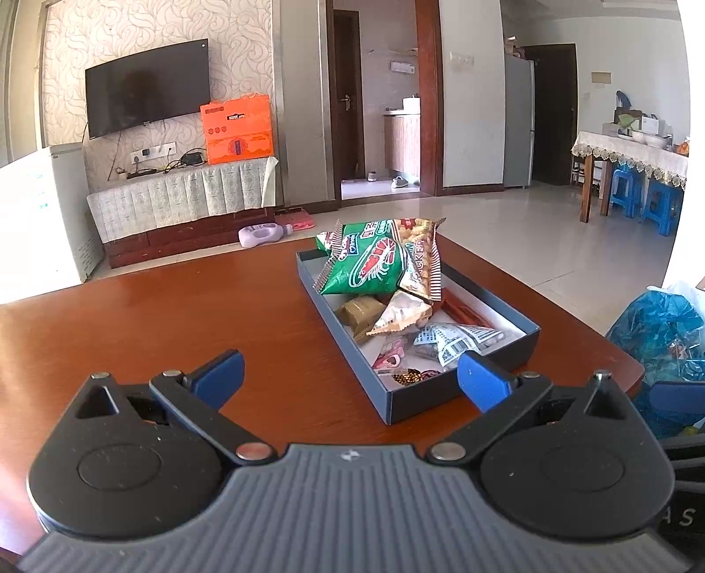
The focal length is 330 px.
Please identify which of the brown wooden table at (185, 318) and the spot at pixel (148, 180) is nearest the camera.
the brown wooden table at (185, 318)
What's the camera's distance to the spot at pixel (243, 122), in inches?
roughly 66.7in
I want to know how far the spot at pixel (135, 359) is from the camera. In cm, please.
roughly 32.1cm
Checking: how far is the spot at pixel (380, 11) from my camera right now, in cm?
roughly 298.8cm
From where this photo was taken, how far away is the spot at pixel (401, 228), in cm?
roughly 34.7cm
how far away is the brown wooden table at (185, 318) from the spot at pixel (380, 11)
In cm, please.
roughly 416.8cm
